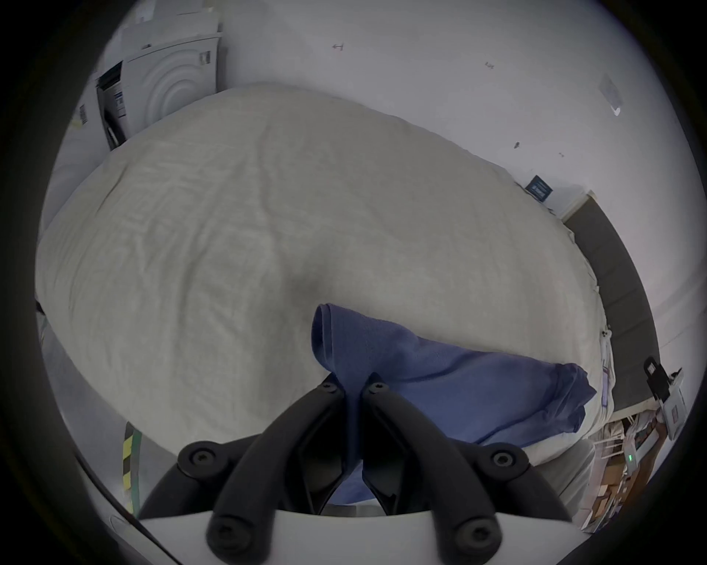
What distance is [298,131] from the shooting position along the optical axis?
40.5cm

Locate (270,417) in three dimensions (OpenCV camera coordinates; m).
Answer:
(-0.080, 0.130, 0.164)

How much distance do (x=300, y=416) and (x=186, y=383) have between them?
0.584ft

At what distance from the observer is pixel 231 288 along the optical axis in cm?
21.0

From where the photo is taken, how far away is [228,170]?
0.289 m

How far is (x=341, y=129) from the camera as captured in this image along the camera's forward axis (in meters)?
0.461

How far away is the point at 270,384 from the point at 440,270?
0.913ft

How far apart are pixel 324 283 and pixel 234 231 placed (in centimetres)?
14.1

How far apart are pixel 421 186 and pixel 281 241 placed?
324mm

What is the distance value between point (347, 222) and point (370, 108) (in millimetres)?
880

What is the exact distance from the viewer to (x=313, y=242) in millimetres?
267

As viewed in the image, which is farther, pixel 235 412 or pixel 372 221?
pixel 372 221

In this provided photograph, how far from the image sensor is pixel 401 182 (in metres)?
0.388

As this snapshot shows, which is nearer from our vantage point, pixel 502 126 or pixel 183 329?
pixel 183 329

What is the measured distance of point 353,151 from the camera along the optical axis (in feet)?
1.339

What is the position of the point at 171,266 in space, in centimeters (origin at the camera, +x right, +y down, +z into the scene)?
(-22.8, -2.1, 19.5)

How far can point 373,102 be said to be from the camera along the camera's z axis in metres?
0.738

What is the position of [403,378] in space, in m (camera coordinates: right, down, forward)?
(0.047, 0.091, 0.182)

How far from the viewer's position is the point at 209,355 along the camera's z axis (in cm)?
17.1

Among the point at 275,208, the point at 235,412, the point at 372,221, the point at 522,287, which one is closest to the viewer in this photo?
the point at 235,412

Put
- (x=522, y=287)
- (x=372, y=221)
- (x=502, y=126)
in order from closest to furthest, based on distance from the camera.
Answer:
1. (x=372, y=221)
2. (x=522, y=287)
3. (x=502, y=126)

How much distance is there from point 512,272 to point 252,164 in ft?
1.852
